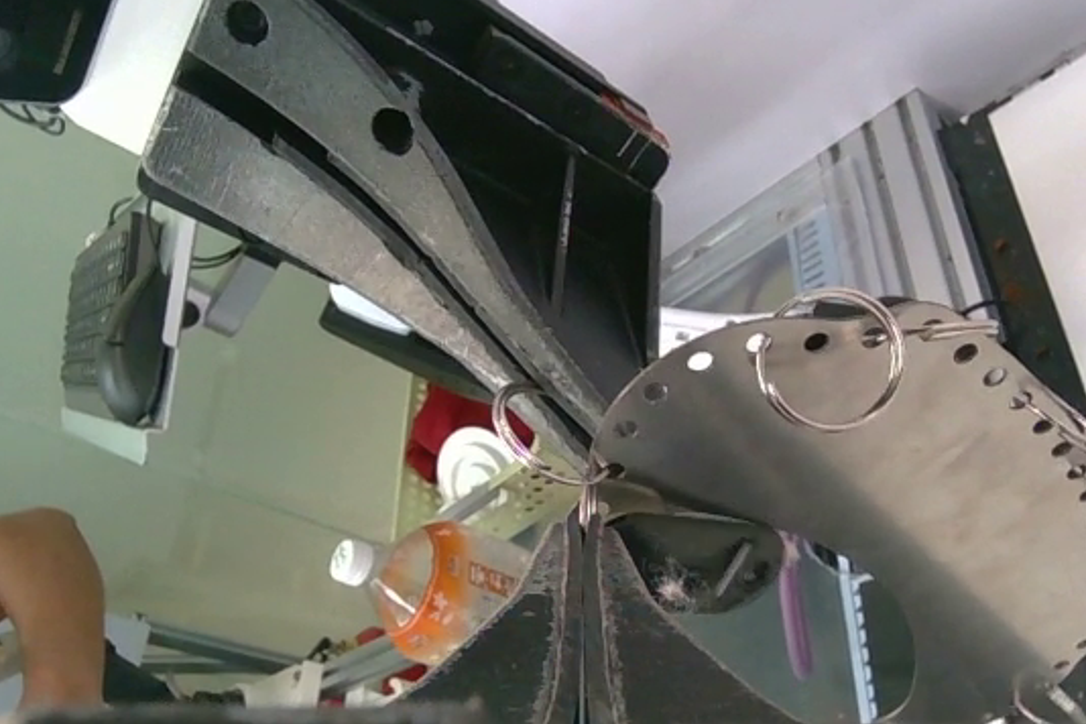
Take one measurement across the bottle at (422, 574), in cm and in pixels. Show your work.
Physical size ≈ 8.9 cm
Edges: (378, 614), (471, 530)
Apparent size = √((471 − 378)² + (614 − 530)²) = 125 px
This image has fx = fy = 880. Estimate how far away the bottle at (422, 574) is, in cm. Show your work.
Distance from the camera = focal length × physical size / apparent size = 880 × 8.9 / 125 = 62.7 cm
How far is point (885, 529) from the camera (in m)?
0.16
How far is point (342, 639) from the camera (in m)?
2.11
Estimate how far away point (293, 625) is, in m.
2.11
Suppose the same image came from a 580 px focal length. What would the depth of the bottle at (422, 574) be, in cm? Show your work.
Distance from the camera = focal length × physical size / apparent size = 580 × 8.9 / 125 = 41.3 cm
